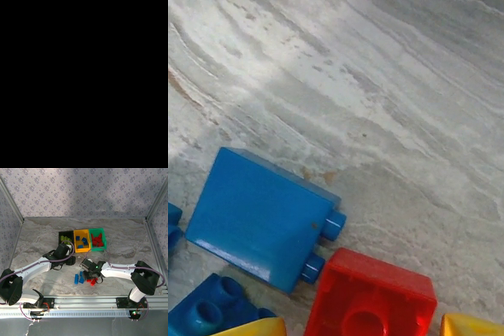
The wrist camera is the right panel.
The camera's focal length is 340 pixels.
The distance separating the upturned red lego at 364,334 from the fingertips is 2 mm.
